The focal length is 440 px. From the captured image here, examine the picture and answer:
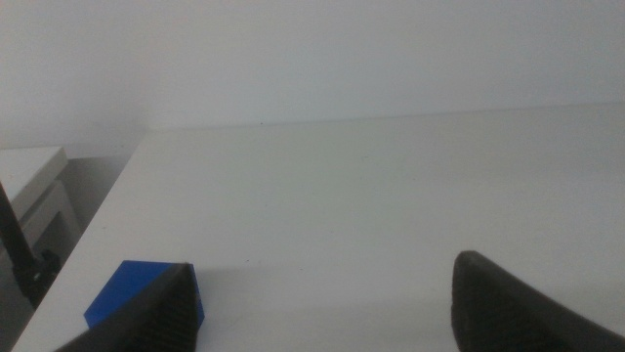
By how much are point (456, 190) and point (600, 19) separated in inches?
13.56

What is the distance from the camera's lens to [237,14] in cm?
57.2

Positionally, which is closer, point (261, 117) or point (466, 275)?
point (466, 275)

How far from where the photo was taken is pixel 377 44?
596 mm

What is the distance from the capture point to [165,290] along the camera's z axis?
0.318 feet

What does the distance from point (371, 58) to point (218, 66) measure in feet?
0.69

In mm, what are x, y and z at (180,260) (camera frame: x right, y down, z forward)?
(-120, 72, 386)

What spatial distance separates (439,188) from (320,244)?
0.507 feet

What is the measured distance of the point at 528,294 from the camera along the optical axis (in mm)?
90

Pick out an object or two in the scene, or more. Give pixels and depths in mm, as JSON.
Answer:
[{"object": "blue cube", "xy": [127, 281], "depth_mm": 289}]

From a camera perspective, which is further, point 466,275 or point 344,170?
point 344,170

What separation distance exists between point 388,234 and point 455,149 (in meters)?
0.20

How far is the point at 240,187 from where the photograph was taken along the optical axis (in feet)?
1.61

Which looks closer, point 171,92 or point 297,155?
point 297,155

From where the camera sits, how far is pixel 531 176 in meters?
0.48

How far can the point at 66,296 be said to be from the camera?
0.35 metres

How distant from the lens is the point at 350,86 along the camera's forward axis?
0.62 metres

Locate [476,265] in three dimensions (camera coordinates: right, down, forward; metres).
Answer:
(0.037, 0.021, 0.104)
